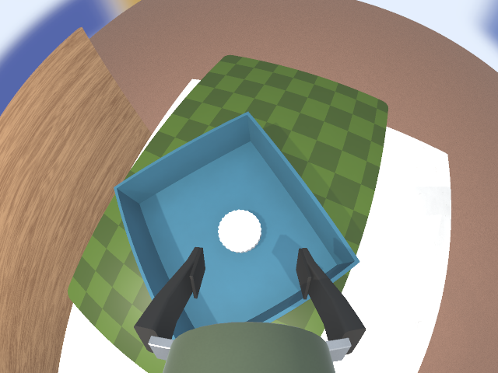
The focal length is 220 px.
In gripper coordinates, the offset from the fingertips to the spot at [369, 161] is 184 millimetres to the right, 47 millimetres up and 168 millimetres forward.
To land the fingertips on the spot at [216, 273], translate the gripper 43 millimetres to the left, 79 millimetres down and 74 millimetres forward.
Horizontally, the cap is offset from the gripper to the left.
The range from the camera to the cap is 266 millimetres.
The axial distance from the jaws to the bin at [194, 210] is 131 millimetres.
